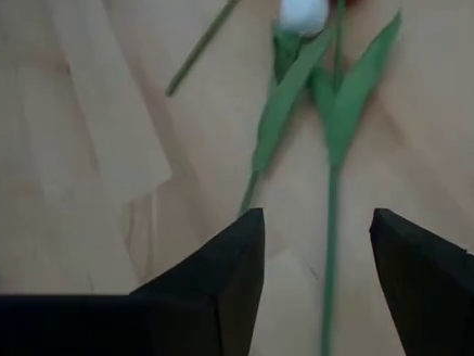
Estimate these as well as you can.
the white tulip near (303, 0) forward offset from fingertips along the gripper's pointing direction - 6.1 inches
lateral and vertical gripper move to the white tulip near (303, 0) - left 0.0 inches / up 2.9 inches
